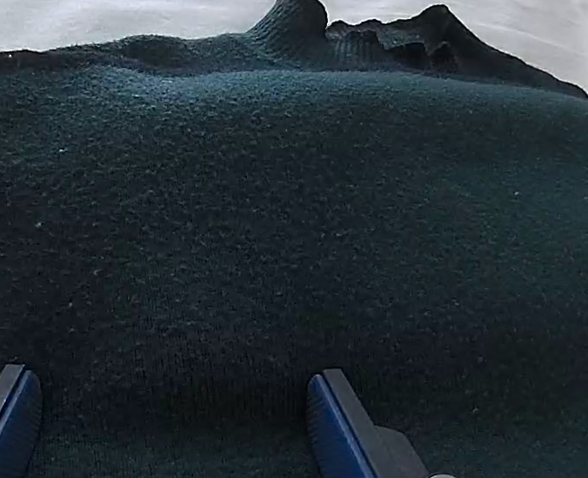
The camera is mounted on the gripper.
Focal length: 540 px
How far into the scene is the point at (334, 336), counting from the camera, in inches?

5.3 in.

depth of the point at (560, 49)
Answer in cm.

42.7 cm.

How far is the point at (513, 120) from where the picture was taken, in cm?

21.6 cm.

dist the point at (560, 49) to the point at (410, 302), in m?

0.401 m.

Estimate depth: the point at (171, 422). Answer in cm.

11.2 cm.

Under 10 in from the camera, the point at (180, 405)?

Yes.

